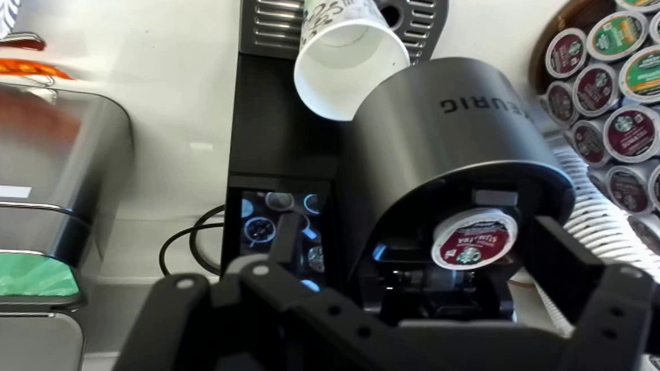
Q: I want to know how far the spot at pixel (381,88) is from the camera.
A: 264 millimetres
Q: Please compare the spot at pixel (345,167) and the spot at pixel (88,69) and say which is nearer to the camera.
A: the spot at pixel (345,167)
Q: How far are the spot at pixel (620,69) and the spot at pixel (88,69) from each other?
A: 537 millimetres
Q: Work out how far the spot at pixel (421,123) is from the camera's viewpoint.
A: 227 millimetres
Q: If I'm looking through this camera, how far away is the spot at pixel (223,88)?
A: 494 millimetres
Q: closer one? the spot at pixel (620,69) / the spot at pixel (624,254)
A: the spot at pixel (620,69)
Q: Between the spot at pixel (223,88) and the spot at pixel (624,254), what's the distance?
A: 520 millimetres
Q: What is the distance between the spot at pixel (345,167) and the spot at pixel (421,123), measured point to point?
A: 83 millimetres
